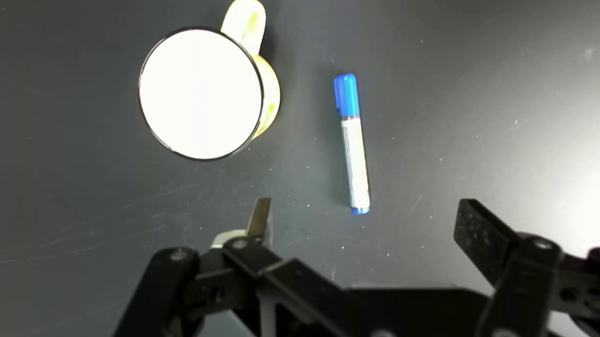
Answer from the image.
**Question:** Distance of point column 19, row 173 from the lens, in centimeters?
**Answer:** About 38.6 centimeters.

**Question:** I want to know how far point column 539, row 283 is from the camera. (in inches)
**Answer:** Point column 539, row 283 sits about 3.5 inches away.

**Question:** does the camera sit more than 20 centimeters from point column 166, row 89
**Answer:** Yep

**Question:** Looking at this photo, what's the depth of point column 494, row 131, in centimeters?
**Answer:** Roughly 30.8 centimeters.

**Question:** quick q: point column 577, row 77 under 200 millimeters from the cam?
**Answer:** Nope

